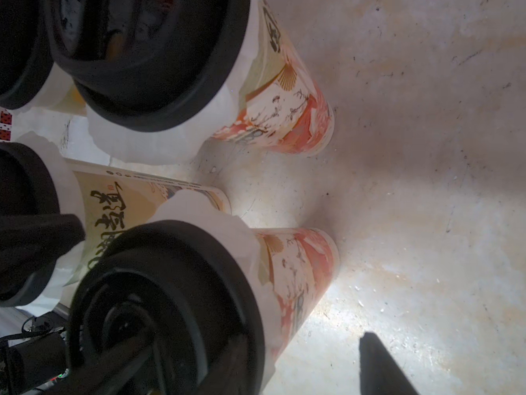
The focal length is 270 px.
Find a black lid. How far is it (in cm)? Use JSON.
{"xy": [147, 35], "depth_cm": 8.6}
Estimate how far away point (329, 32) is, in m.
0.25
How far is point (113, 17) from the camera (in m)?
0.09
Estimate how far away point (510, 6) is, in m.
0.20
